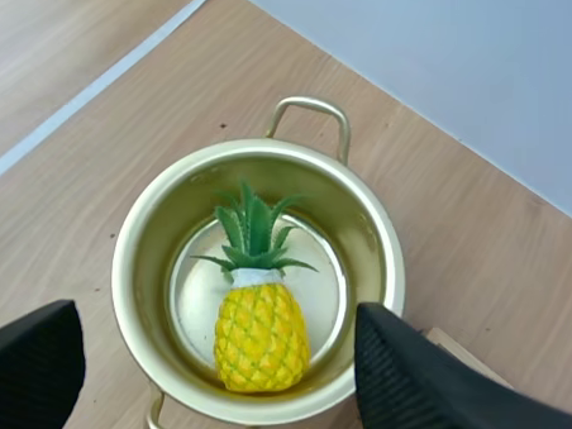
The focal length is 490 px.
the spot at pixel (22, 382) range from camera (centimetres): 9.0
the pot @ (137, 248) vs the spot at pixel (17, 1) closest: pot @ (137, 248)
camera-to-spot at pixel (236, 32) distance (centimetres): 43.1
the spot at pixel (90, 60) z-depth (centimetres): 40.9
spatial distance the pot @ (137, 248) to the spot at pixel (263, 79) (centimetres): 20.1
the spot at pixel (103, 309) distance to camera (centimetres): 33.4
